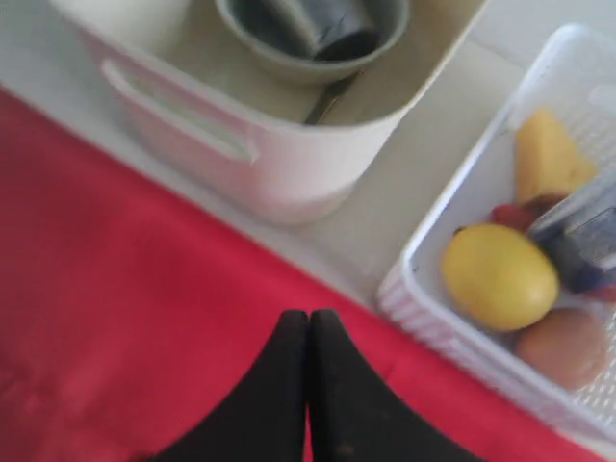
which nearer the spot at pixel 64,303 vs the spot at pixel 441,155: the spot at pixel 64,303
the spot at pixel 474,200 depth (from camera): 333 mm
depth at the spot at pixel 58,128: 308 mm
